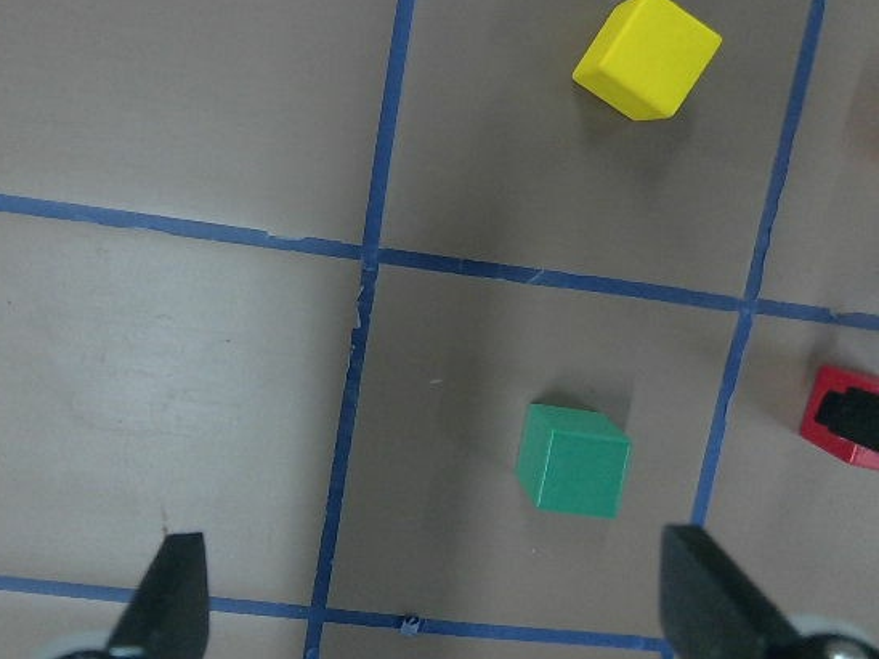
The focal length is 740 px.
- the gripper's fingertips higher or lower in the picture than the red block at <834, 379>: Lower.
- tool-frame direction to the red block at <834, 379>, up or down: Down.
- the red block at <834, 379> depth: 472 mm.
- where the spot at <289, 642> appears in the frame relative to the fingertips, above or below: Below.
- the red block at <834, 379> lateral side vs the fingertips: Right.
